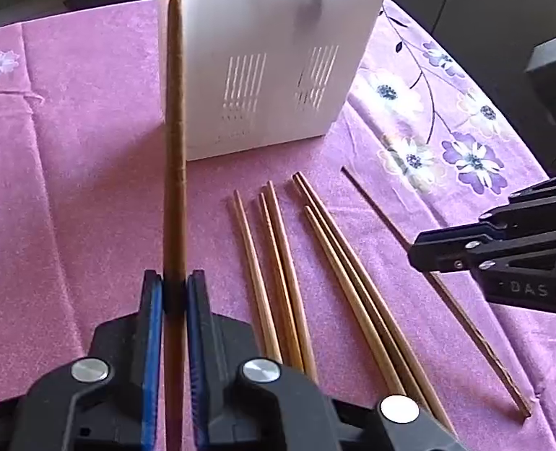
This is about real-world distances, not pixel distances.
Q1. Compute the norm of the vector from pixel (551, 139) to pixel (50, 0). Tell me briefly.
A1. It comes to 182.3 centimetres.

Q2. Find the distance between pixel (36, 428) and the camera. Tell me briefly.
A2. I'd estimate 6.2 centimetres.

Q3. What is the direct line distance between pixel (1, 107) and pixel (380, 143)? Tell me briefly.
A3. That's roughly 32.6 centimetres.

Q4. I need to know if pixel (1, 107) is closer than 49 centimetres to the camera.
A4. yep

